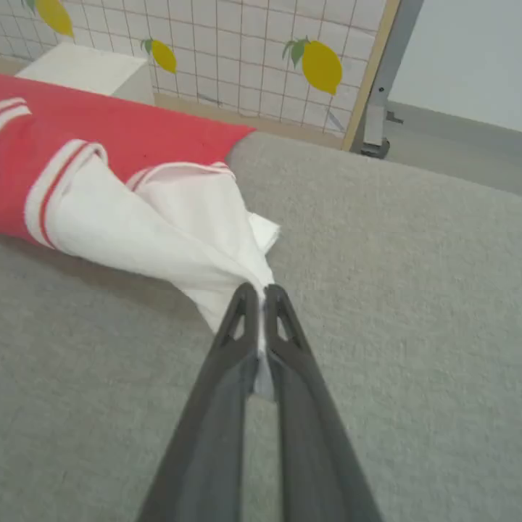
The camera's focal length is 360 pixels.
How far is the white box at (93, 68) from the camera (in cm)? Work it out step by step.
Actual size ≈ 24.8 cm
Edges: (39, 57), (150, 80)
Apparent size = sqrt((150 - 39)^2 + (80 - 57)^2) = 113 px
Depth = focal length * actual size / apparent size = 360 * 24.8 / 113 = 79.0 cm
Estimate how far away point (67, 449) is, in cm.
14.7
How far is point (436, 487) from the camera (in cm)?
15.2
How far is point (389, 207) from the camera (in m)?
0.252
